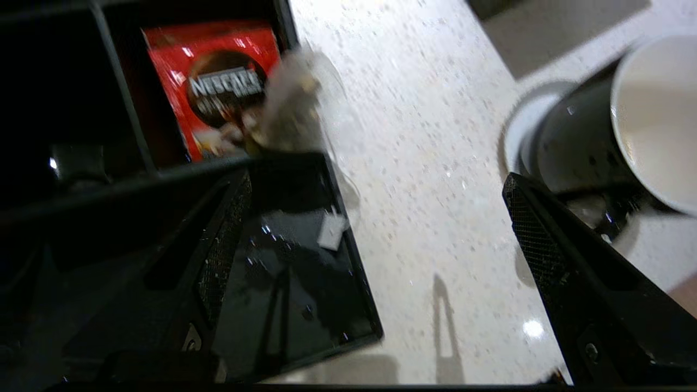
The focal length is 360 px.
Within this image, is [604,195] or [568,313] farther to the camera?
[604,195]

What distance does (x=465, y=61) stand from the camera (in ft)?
0.868

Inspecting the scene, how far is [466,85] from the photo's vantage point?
262 mm

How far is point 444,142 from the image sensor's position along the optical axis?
255 millimetres

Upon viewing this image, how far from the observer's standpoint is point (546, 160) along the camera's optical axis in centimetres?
21.4

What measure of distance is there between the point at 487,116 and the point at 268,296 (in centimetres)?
20.0

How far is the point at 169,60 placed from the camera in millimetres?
184

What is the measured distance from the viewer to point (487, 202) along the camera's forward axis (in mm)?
253

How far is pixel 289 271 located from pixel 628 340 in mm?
189

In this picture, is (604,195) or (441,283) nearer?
(604,195)

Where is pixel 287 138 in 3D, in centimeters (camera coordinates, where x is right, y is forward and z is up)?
(-2.9, 16.4, 2.9)

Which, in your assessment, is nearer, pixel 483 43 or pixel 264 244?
pixel 264 244

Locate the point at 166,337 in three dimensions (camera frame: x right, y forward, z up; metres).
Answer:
(-0.034, 0.065, -0.025)

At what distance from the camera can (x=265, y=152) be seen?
0.559ft

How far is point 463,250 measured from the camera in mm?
248

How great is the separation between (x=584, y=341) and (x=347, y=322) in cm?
16.7

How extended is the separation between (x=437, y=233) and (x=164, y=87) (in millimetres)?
190

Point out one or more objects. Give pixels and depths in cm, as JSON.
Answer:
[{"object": "tea bag", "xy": [288, 117], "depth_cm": 15.8}, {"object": "small paper tag", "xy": [331, 231], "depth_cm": 22.4}, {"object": "red packet", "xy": [218, 82], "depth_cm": 19.2}]
